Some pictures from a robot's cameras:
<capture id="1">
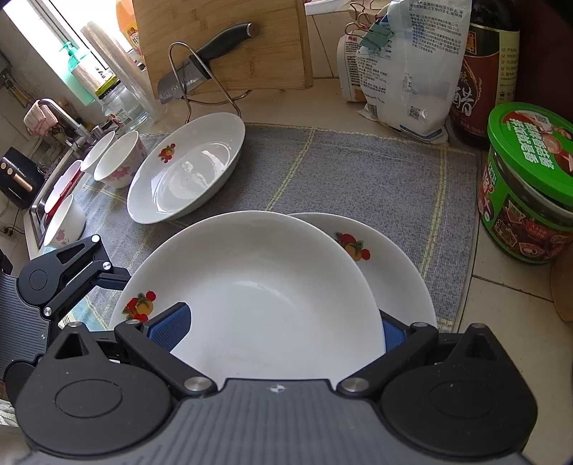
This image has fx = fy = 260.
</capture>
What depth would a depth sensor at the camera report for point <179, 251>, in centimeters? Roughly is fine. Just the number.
17
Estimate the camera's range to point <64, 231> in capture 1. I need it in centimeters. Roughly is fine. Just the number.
35
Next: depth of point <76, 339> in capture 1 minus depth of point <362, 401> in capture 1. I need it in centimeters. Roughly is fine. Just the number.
2
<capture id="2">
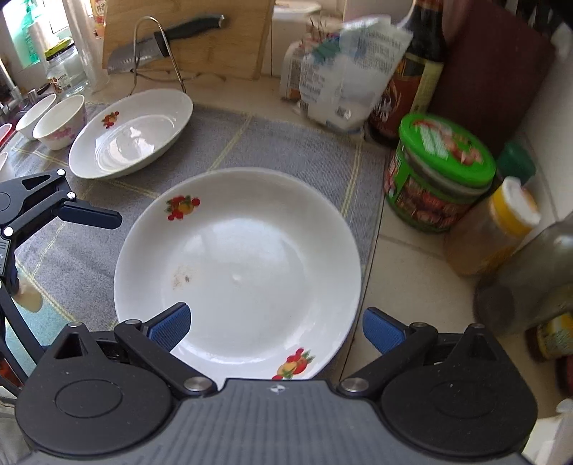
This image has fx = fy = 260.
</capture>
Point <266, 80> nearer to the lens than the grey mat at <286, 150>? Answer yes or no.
no
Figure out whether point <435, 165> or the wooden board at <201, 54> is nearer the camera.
point <435, 165>
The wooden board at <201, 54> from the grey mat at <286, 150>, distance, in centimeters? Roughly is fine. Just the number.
19
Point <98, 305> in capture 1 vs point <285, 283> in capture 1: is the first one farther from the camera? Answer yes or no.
yes
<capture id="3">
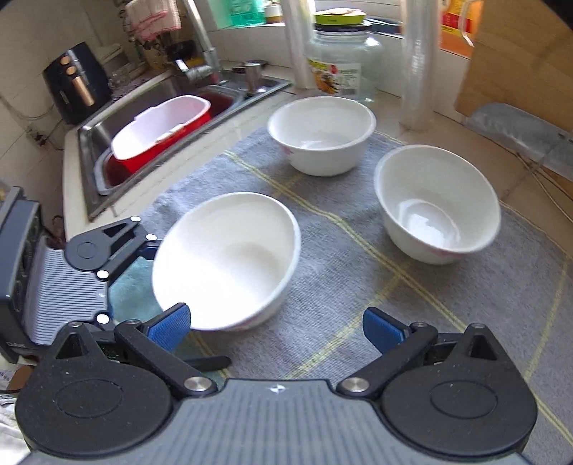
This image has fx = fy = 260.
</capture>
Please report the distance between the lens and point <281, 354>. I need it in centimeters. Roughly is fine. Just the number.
18
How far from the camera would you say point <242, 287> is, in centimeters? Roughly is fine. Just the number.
21
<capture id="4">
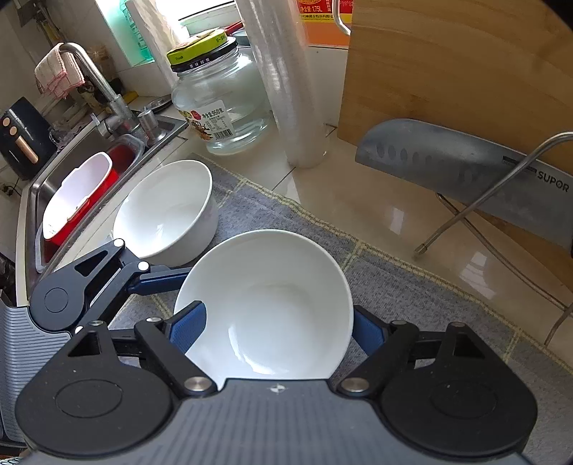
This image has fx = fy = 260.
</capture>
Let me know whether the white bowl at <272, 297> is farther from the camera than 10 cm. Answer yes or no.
yes
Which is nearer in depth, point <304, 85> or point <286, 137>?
point <304, 85>
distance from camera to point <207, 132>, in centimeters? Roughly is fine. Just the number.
29
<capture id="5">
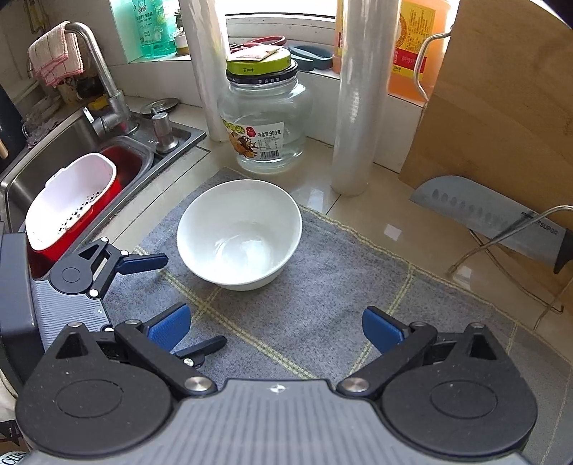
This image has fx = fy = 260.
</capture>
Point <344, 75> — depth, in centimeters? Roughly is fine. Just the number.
20
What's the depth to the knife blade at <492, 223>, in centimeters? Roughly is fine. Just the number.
19
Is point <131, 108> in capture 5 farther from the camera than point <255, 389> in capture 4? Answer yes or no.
yes
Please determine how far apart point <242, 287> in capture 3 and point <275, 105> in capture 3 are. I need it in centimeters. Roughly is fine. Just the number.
32
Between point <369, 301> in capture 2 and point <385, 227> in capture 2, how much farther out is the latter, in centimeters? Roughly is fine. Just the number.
3
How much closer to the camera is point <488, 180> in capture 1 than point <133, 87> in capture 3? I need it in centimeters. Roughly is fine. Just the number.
57
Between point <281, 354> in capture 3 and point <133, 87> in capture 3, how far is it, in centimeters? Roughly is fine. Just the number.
96
